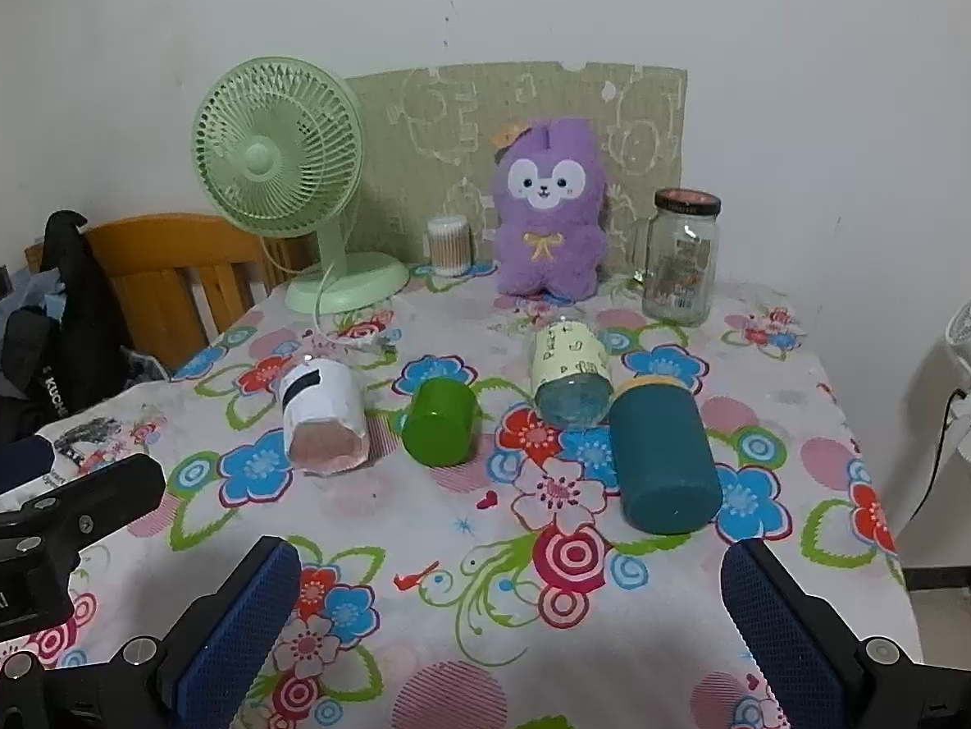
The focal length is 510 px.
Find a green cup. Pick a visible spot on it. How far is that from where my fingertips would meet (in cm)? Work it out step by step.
Where the fingertips would meet: at (515, 537), depth ≈ 12.9 cm
Green cup: at (443, 413), depth ≈ 33.7 cm
Ahead = object depth - fingertip depth = 33.7 - 12.9 = 20.8 cm
Right of the fingertips ≈ -4.6 cm
Down from the fingertips ≈ -2.6 cm
Straight-line distance = √(ahead² + right² + down²) = √(20.8² + (-4.6)² + (-2.6)²) = 21.5 cm
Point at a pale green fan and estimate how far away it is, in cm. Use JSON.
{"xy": [279, 131], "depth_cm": 41.8}
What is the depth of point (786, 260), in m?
0.581
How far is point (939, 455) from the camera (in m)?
0.502
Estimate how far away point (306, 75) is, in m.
0.396
